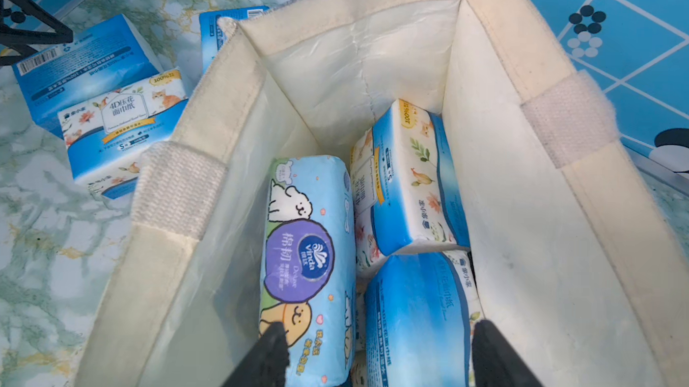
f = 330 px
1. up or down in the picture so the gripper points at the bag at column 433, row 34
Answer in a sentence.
That's a move up.
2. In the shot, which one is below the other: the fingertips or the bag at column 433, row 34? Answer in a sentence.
The fingertips appear below the bag at column 433, row 34 in the shot.
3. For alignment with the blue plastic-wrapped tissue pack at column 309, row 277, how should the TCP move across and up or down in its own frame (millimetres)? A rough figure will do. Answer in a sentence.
It's 34 mm left and 47 mm down in the gripper's frame.
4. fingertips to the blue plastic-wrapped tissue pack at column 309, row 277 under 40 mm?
Nope.
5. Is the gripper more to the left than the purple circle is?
Nope.
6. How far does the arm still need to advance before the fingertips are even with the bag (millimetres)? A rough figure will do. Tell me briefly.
Roughly 164 mm.
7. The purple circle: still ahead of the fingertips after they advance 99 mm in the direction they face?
Nope.
